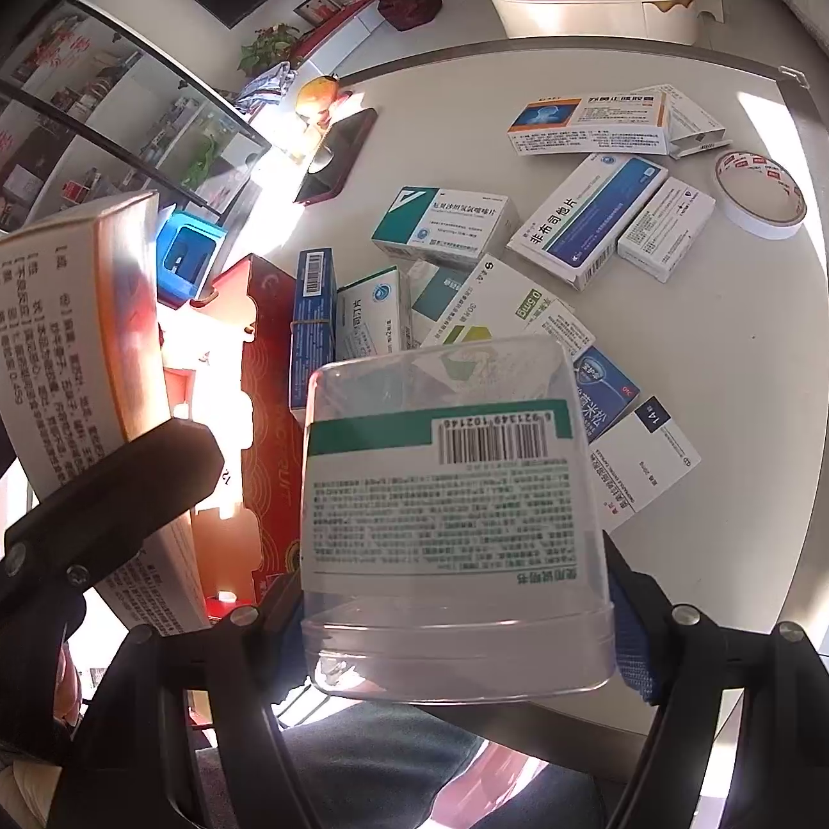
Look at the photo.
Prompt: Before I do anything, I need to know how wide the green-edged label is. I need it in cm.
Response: 4.7 centimetres

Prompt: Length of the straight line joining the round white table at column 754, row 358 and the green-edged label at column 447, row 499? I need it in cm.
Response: 25.9 centimetres

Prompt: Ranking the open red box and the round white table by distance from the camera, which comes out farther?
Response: the open red box

